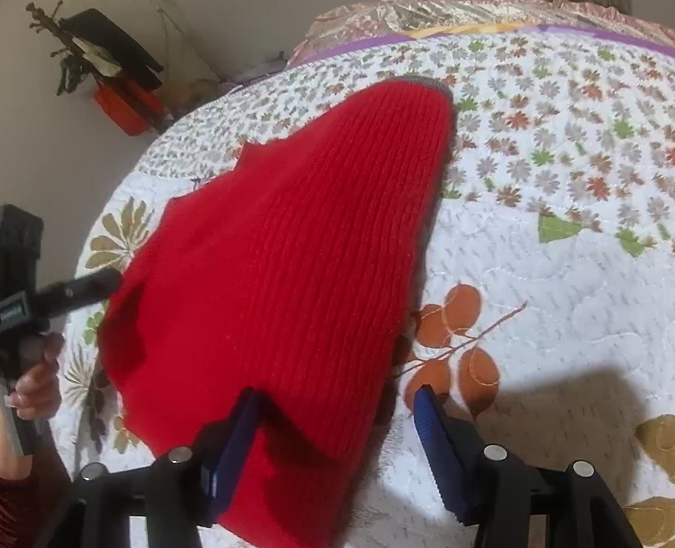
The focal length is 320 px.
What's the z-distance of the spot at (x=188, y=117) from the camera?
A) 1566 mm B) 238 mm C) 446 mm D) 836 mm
C
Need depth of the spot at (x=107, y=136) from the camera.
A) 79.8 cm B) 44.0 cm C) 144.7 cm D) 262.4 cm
C
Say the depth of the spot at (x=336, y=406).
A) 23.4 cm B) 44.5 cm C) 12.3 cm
C
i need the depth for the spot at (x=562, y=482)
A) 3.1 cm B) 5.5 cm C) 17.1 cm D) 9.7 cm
B
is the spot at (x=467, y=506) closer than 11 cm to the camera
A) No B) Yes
B
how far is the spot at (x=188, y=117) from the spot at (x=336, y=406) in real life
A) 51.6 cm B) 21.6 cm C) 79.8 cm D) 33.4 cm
A
